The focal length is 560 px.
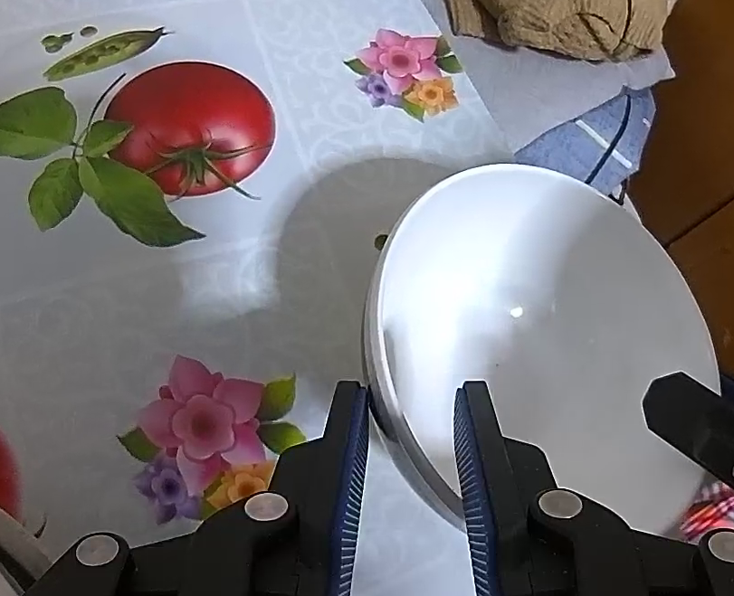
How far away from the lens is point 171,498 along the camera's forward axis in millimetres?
154

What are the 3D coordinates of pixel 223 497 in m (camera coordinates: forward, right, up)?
(0.159, -0.044, -0.061)

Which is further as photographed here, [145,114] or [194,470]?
[145,114]

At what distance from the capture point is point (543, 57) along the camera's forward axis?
0.51 m

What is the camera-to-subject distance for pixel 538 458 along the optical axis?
0.305ft

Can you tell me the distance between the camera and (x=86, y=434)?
153 mm

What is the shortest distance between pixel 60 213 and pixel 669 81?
2.954 ft

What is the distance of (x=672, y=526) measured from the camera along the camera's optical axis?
12.7 centimetres

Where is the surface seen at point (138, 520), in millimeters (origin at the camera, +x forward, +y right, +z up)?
(149, -69, -67)

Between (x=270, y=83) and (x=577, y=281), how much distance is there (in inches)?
5.81

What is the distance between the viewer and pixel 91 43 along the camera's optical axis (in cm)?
20.3

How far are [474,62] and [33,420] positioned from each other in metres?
0.48

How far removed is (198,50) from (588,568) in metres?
0.23

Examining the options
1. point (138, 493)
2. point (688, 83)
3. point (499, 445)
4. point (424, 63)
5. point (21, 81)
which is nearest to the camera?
point (499, 445)

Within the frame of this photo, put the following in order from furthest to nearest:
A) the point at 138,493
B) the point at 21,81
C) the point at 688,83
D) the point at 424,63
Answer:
1. the point at 688,83
2. the point at 424,63
3. the point at 21,81
4. the point at 138,493

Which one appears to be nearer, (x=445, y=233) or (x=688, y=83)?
(x=445, y=233)

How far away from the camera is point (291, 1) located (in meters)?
0.24

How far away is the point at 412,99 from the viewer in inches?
9.43

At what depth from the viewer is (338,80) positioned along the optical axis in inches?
9.16

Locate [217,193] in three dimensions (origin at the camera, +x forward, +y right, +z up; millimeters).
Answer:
(196, -55, 37)

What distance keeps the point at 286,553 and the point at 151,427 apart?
3.94 inches

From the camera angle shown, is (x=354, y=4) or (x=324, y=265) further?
(x=354, y=4)

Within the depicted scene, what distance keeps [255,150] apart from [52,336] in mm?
103
